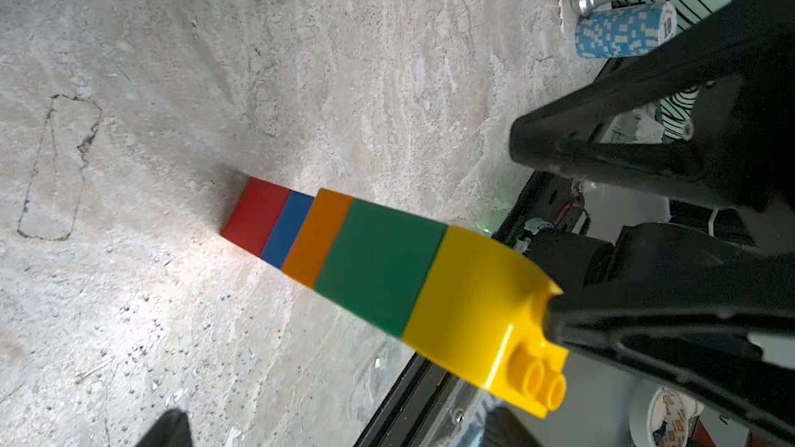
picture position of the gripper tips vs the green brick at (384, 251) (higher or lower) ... lower
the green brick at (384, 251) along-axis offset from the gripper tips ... 5 cm
